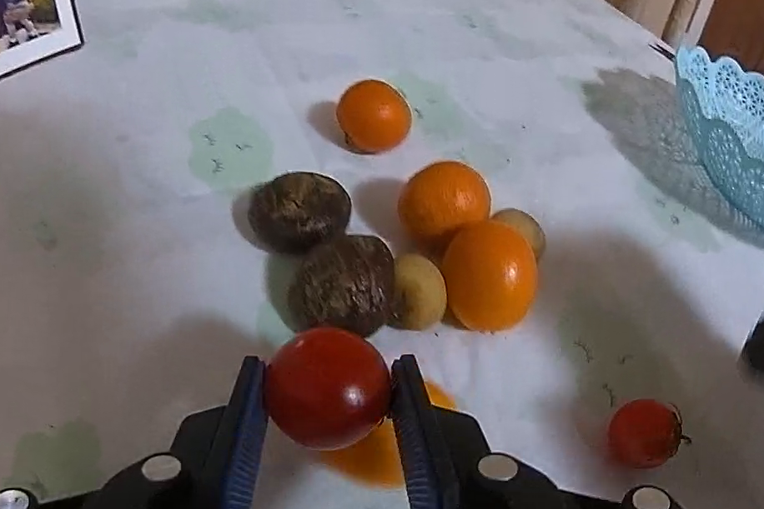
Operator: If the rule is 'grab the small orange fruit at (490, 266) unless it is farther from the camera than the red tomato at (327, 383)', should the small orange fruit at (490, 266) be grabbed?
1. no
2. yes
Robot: 1
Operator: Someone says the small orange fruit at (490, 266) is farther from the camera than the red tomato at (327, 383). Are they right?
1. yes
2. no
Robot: 1
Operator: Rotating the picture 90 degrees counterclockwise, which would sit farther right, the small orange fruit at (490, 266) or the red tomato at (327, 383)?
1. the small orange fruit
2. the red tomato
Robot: 2
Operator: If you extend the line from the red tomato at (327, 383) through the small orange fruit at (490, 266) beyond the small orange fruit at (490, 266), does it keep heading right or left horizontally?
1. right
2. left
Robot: 1
